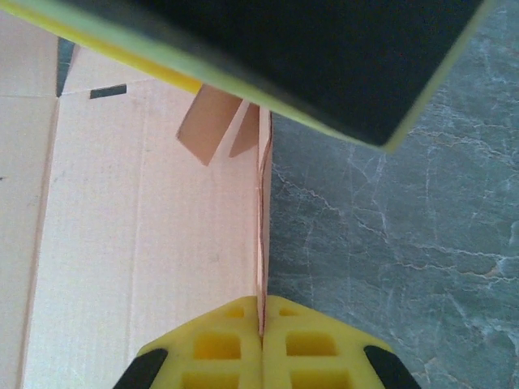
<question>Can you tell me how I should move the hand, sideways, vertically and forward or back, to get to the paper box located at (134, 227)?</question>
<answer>5.1 centimeters to the left, then 0.5 centimeters up, then 3.7 centimeters forward</answer>
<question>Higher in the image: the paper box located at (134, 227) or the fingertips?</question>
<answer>the paper box located at (134, 227)</answer>
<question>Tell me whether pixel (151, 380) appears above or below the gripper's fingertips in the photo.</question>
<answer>below</answer>
